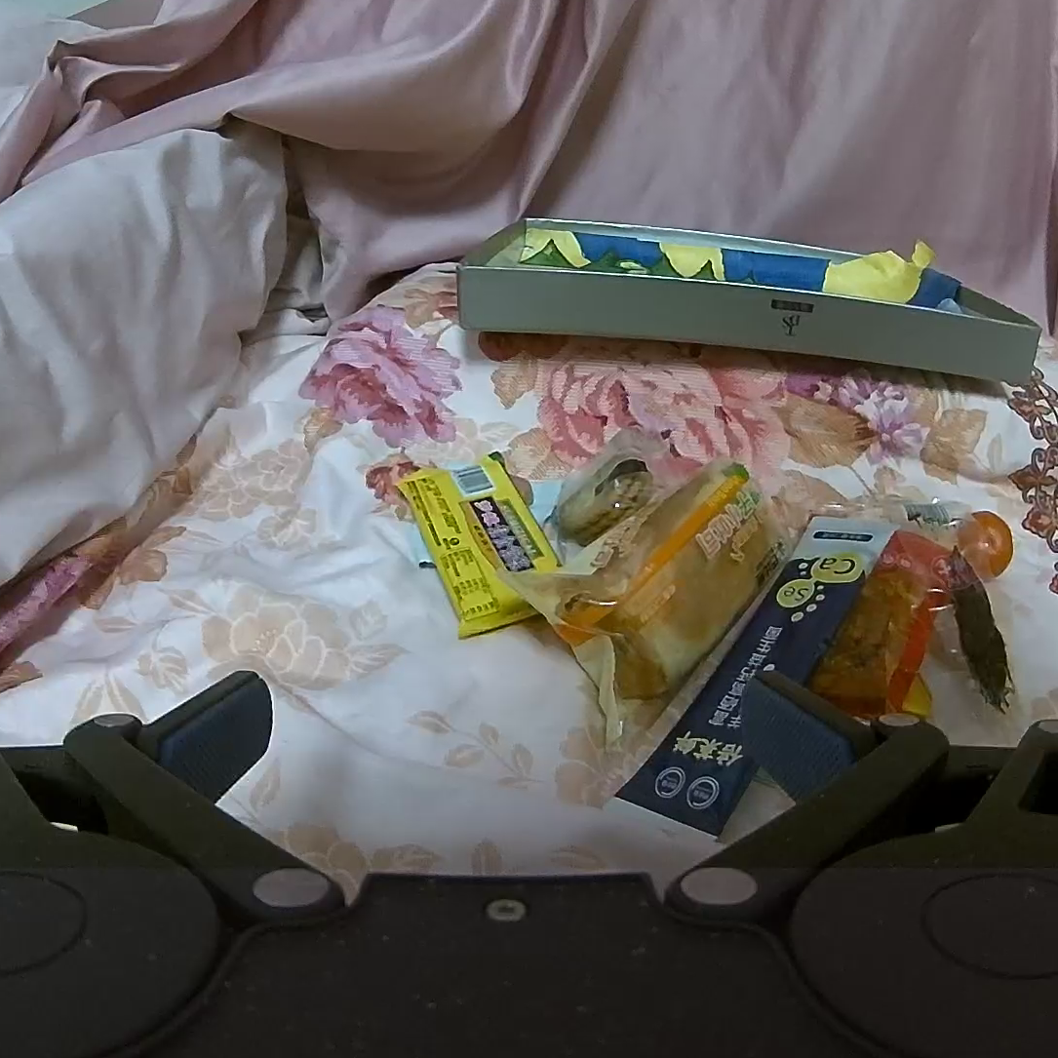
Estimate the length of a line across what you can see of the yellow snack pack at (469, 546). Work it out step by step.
Real span: about 5.1 cm
Edge pixels: (433, 561), (535, 520)
Span in the image = sqrt((535 - 433)^2 + (561 - 520)^2) = 110 px
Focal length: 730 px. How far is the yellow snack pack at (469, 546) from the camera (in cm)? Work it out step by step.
Depth = focal length * real span / span in the image = 730 * 5.1 / 110 = 33.8 cm
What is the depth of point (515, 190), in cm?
59.1
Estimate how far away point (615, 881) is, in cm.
6.1
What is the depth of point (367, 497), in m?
0.39
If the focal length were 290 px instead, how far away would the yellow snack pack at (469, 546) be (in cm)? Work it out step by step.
Depth = focal length * real span / span in the image = 290 * 5.1 / 110 = 13.4 cm
